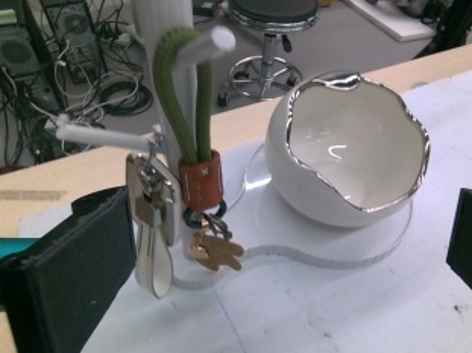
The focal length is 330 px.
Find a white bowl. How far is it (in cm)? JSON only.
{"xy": [348, 140], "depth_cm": 32.7}
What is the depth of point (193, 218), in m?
0.20
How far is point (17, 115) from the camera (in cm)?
123.6
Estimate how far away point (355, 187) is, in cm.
33.0
